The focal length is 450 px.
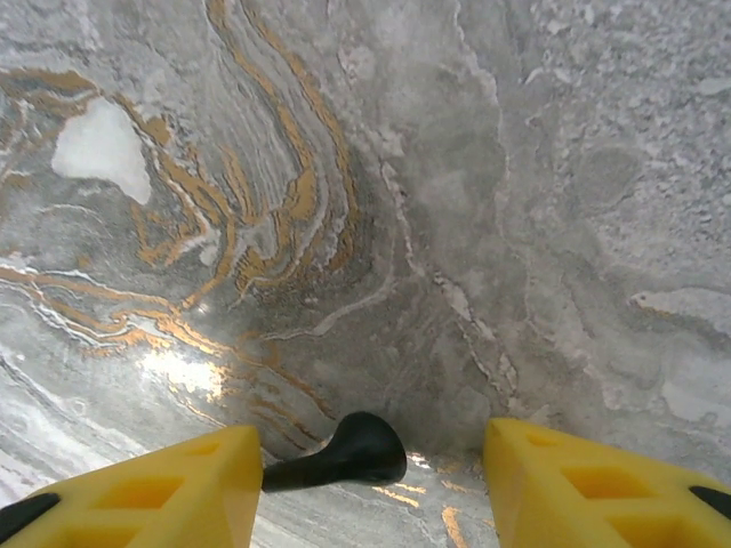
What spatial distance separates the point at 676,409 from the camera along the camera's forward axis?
0.294 feet

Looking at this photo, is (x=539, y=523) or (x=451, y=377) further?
(x=451, y=377)

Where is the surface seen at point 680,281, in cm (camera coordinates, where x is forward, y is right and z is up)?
(8.5, 6.0, -0.1)

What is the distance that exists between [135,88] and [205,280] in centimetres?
4.0

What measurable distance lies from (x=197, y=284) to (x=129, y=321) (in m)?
0.018

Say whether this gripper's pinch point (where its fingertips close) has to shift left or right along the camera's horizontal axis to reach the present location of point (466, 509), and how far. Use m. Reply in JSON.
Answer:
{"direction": "right", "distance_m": 0.021}

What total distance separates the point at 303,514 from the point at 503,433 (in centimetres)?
5.1

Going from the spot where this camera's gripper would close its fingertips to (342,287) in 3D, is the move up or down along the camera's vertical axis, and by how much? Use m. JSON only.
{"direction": "up", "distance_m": 0.033}

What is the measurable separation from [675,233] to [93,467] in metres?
0.135

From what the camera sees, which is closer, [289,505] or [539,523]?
[539,523]

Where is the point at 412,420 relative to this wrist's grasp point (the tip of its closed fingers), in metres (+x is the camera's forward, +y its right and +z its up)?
(0.002, 0.009, 0.004)

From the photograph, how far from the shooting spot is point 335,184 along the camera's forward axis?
8.7 cm

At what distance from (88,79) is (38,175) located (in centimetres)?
2.3

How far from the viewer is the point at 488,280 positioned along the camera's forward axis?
8.8 cm

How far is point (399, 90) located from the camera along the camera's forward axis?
82 millimetres

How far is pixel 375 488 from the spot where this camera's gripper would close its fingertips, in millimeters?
13

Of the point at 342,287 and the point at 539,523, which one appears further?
the point at 342,287

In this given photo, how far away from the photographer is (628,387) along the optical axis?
0.090 metres

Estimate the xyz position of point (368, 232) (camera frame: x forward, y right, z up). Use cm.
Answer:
(8.8, 0.0, 0.8)

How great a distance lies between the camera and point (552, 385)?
9.1 centimetres

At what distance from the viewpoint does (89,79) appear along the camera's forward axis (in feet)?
0.284

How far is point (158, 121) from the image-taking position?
0.285 feet

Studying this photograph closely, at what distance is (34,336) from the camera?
0.099m

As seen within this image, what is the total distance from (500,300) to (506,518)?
0.040 meters

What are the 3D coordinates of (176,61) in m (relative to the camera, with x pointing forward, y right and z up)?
(0.084, -0.036, 0.041)
